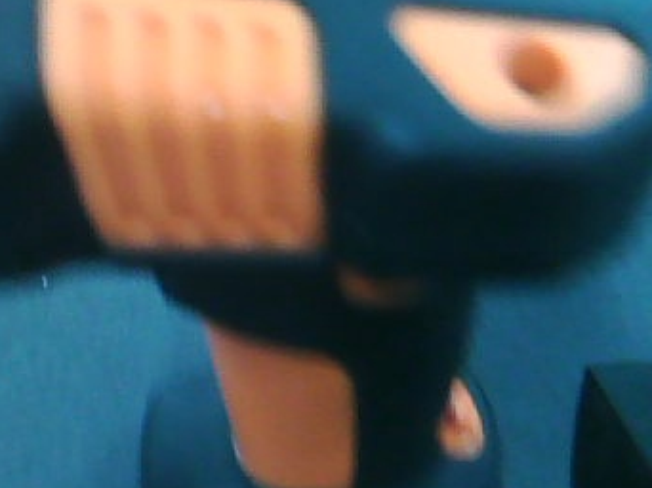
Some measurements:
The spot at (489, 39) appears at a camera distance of 3.1 inches.
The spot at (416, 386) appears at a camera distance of 5.8 inches.
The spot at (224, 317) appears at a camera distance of 4.9 inches.
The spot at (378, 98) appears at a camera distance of 2.9 inches.
